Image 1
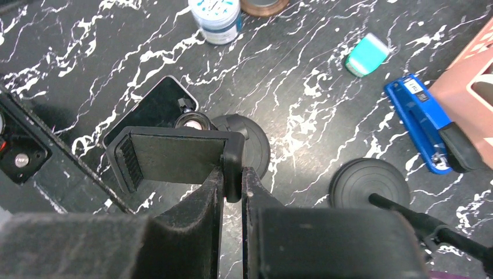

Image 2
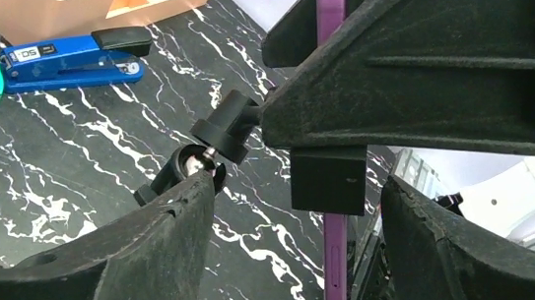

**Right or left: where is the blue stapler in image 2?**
Left

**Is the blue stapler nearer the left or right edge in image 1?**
Right

